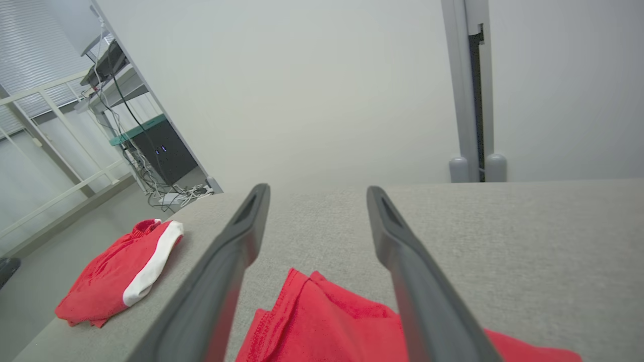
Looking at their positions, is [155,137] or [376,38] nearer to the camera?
[376,38]

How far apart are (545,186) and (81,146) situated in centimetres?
325.7

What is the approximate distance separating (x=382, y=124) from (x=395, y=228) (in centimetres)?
54.0

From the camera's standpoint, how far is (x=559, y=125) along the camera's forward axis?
434 mm

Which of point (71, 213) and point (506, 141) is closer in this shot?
point (506, 141)

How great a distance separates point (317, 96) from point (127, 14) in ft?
2.260

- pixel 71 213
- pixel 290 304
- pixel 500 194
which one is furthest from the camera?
pixel 71 213

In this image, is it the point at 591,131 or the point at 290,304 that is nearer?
the point at 290,304

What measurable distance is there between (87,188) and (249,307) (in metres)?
3.012

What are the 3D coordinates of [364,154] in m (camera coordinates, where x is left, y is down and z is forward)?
(-0.114, -0.072, 0.657)

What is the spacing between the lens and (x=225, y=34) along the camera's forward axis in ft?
2.065

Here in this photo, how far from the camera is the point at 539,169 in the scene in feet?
1.612

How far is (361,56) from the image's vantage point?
51.7 cm

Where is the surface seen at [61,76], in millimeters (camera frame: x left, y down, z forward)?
(2292, -915, 2009)

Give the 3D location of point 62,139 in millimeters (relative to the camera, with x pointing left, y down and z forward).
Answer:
(2382, -382, 2128)

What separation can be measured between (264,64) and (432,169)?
0.504m

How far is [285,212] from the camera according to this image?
1.289 feet

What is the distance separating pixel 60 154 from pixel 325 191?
295.6cm

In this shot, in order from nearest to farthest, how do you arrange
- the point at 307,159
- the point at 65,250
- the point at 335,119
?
the point at 335,119
the point at 307,159
the point at 65,250

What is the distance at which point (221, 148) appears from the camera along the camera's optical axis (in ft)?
3.039

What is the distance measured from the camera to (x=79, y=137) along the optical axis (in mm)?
2239

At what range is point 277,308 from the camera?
18.9 cm

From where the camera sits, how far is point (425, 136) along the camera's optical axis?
0.556 metres
